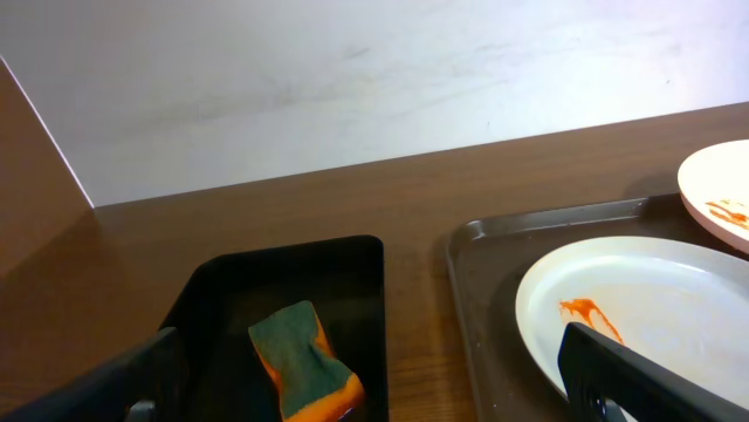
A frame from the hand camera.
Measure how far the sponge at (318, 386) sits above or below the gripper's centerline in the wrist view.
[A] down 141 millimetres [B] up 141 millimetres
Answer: [A]
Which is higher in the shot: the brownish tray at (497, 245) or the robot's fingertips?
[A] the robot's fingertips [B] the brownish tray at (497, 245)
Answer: [B]
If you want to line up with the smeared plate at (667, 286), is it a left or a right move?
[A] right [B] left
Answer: [A]
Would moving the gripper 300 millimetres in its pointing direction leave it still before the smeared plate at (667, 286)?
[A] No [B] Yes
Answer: [A]
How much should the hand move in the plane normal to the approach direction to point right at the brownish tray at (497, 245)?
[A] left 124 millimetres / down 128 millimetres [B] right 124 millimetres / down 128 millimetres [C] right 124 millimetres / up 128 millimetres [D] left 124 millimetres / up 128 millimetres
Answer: [B]
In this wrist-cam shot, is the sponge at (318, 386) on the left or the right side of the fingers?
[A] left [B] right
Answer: [A]
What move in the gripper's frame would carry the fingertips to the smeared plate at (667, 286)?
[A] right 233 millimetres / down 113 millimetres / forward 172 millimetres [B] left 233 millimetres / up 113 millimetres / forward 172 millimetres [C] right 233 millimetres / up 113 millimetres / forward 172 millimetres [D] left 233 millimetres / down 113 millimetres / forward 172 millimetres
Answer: [A]
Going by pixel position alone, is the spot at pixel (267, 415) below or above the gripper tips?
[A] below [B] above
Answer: [A]
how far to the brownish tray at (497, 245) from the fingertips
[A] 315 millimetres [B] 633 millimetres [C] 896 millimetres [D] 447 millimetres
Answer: [A]
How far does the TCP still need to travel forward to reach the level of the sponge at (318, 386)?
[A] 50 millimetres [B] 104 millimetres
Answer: [B]
